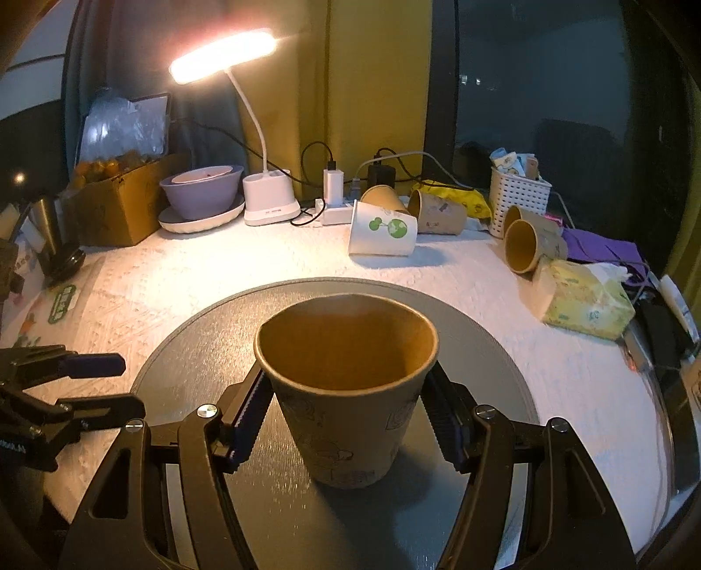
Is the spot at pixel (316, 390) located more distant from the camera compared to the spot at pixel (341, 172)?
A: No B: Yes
A
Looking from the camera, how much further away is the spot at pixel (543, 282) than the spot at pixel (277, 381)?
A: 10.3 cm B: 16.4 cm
B
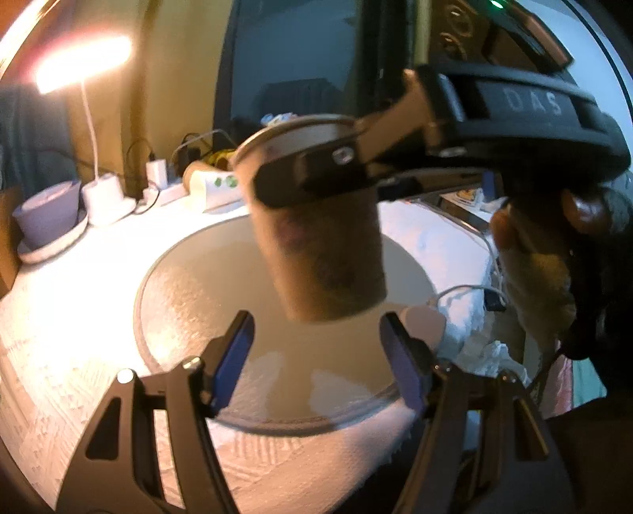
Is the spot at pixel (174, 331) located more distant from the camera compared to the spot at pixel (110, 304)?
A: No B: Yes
A
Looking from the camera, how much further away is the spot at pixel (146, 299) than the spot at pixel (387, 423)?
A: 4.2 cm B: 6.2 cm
B
